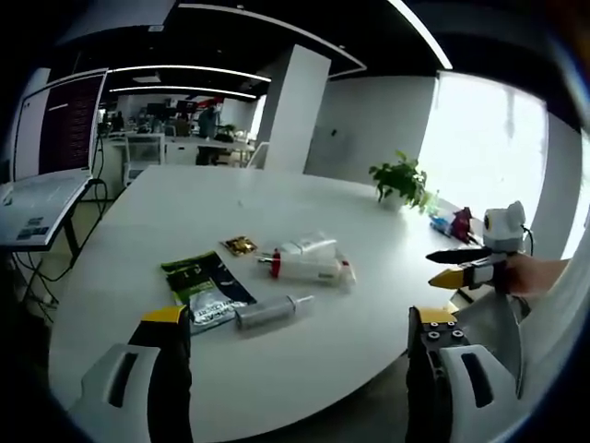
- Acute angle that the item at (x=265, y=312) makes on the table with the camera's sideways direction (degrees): 31 deg
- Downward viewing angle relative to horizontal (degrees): 24 deg
